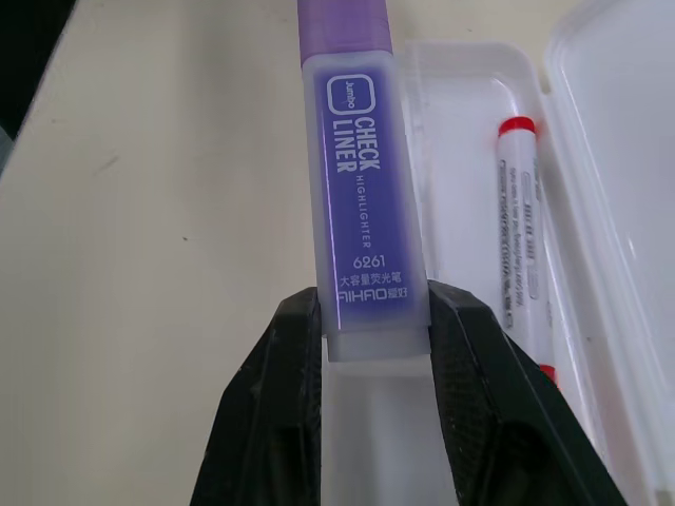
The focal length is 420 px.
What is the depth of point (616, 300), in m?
0.148
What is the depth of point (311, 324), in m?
0.079
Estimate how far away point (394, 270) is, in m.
0.092
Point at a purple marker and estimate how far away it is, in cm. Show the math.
Position in the image: (371, 278)
Endpoints: (310, 182), (410, 173)
Apparent size = √((410 − 310)² + (182 − 173)²) = 100 px
True size ≈ 2.4 cm
Depth = focal length × true size / apparent size = 420 × 2.4 / 100 = 10.1 cm
